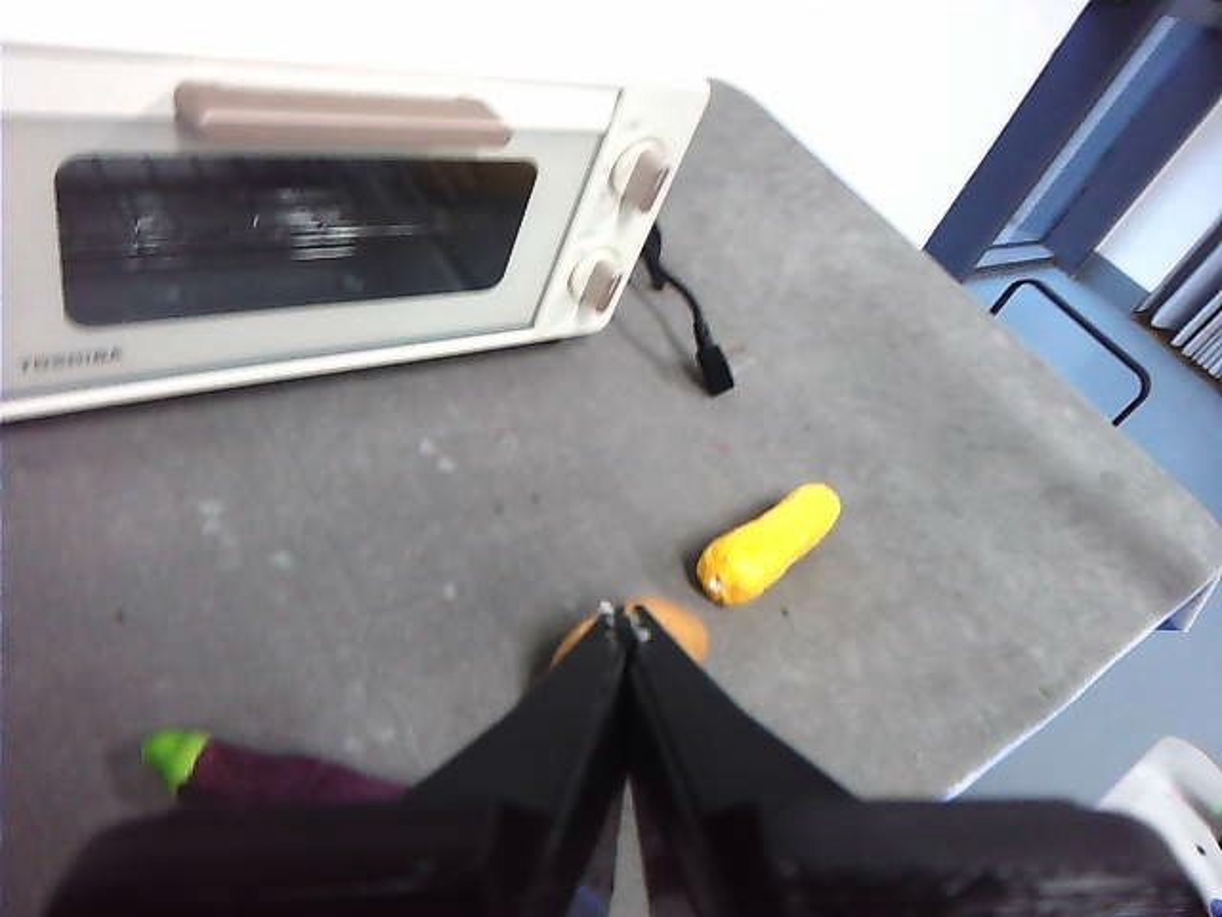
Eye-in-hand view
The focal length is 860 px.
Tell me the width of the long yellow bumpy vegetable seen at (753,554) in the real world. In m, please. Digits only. 0.035
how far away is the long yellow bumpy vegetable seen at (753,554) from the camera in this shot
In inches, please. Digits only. 19.6
